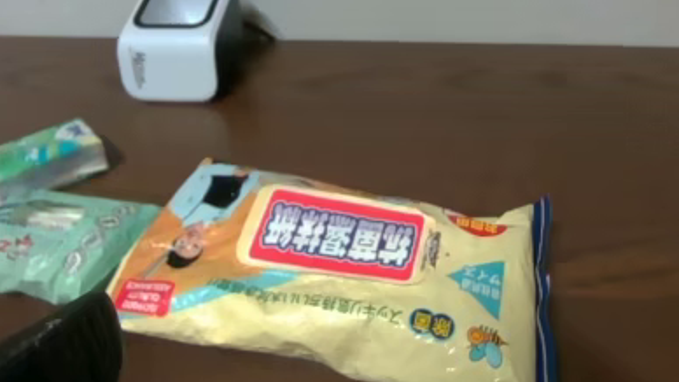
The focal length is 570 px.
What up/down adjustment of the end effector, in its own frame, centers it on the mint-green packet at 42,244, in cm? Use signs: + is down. 11.3
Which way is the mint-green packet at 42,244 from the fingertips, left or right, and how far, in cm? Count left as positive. 19.1
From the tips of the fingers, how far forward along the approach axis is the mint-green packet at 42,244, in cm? 17.7
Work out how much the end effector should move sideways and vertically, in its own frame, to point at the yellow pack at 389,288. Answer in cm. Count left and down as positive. 0.3, 10.0
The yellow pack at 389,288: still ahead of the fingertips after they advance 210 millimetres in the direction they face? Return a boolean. false
